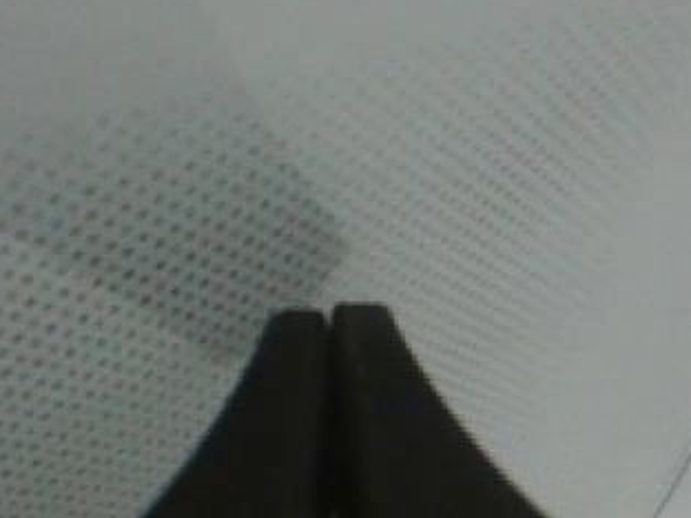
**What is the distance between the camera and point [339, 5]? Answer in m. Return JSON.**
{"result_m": 0.116}

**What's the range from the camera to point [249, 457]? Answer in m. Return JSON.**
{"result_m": 0.089}

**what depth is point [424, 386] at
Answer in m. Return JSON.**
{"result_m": 0.100}

